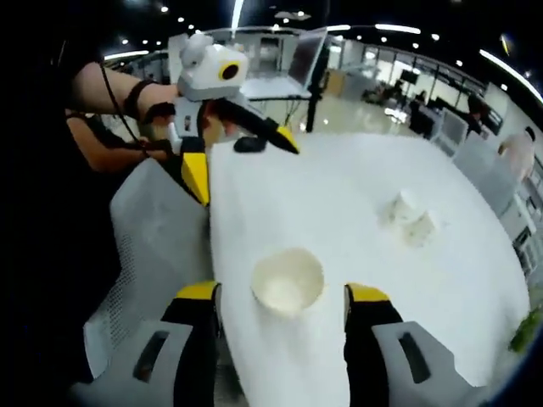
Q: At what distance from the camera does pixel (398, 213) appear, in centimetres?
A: 29.7
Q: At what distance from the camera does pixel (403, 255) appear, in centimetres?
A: 29.3
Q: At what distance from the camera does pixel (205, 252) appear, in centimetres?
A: 30.3
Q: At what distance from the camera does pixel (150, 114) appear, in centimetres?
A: 16.1
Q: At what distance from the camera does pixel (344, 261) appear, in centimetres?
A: 28.7
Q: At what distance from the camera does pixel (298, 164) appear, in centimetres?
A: 47.1
